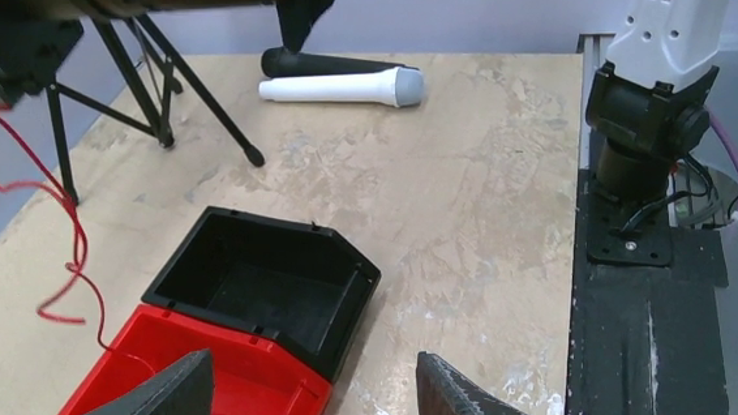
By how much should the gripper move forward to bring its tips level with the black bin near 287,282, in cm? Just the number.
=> 27.1
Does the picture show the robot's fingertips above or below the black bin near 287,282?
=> below
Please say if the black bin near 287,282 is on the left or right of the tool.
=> left
